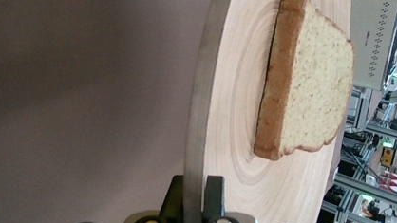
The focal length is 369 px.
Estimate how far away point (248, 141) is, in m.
0.231
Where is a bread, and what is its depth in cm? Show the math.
Location: (308, 77)
Edge pixels: (296, 150), (320, 13)
Apparent size = sqrt((320 - 296)^2 + (150 - 13)^2) = 139 px
Actual size: about 9.8 cm
Depth = focal length * actual size / apparent size = 369 * 9.8 / 139 = 26.0 cm
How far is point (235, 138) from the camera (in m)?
0.212
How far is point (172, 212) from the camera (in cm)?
12.9
